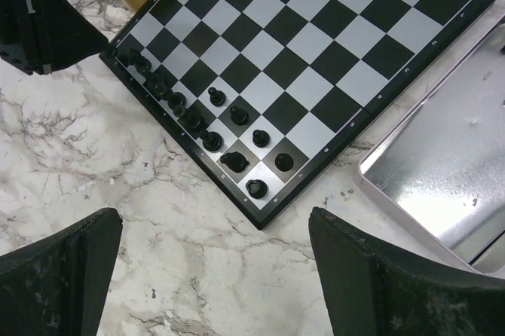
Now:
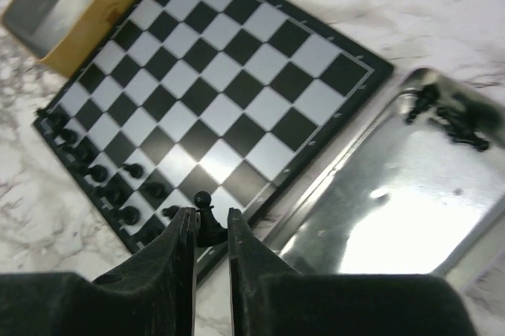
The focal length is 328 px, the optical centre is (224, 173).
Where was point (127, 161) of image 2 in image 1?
[207, 89]
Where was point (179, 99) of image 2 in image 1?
[263, 29]
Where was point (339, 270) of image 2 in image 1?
[430, 193]
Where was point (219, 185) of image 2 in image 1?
[308, 112]
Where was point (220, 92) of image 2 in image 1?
[308, 21]
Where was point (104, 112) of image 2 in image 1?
[180, 42]
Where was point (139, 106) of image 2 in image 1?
[220, 36]
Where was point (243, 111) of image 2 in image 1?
[334, 39]
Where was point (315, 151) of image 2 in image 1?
[410, 77]
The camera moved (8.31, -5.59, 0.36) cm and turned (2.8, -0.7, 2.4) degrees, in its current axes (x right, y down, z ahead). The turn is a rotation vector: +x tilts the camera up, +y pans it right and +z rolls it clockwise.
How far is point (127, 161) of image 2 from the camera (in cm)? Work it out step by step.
Same point in image 1: (207, 89)
Lens distortion: small
Without the rotation = (207, 89) rotated by (-2.8, 0.7, -2.4) degrees = (208, 107)
Disparity in x = 208 - 127 = 81 px
Pixels from centre = 208 - 224 = -16 px
Depth = (focal length × move right - pixels from centre × move ahead) / disparity = (328 × 8.31 - (-16) × 0.36) / 81 = (2725.68 - (-5.76)) / 81 = 2731.44 / 81 = 33.7 cm
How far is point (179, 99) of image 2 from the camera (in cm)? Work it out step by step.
Same point in image 1: (263, 29)
Lens distortion: small
Without the rotation = (263, 29) rotated by (-2.8, 0.7, -2.4) degrees = (261, 46)
Disparity in x = 261 - 179 = 82 px
Pixels from centre = 261 - 224 = 37 px
Depth = (focal length × move right - pixels from centre × move ahead) / disparity = (328 × 8.31 - 37 × 0.36) / 82 = (2725.68 - 13.32) / 82 = 2712.36 / 82 = 33.1 cm
